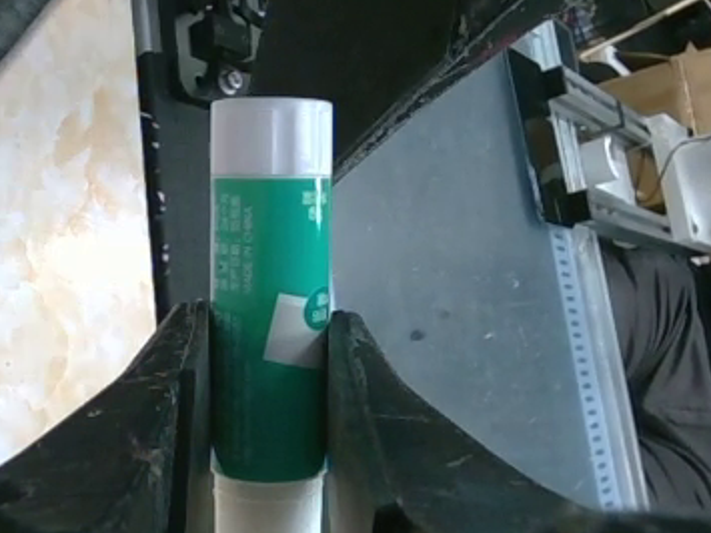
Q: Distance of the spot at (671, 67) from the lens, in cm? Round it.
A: About 284cm from the camera.
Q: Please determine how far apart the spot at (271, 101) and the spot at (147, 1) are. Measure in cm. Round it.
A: I get 33cm.
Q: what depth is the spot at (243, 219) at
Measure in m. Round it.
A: Maybe 0.13m.
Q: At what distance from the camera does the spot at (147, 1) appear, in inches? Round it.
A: Somewhere near 17in.
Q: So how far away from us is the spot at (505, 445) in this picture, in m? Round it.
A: I'd estimate 0.63m.
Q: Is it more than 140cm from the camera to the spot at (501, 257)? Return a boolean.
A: False
